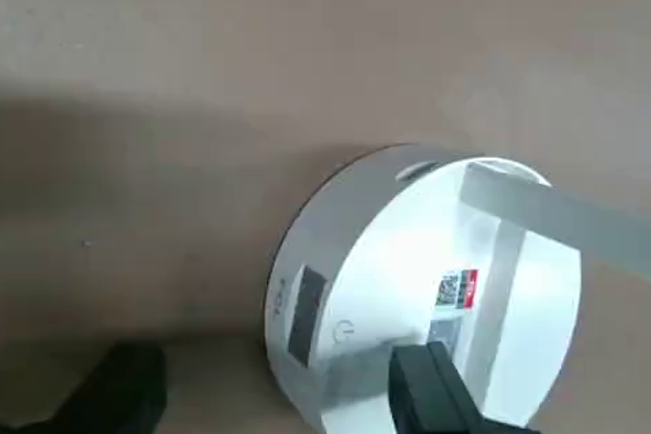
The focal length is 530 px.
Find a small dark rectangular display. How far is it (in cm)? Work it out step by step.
Pixel: (312, 285)
Edge pixels: (296, 358), (315, 271)
Apparent span = √((315 - 296)² + (358 - 271)²) = 89 px
Physical span ≈ 2.8 cm
Depth = focal length · physical span / apparent span = 530 · 2.8 / 89 = 16.7 cm
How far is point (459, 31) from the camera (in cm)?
20.0
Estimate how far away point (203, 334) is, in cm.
17.1
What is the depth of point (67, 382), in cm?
15.3
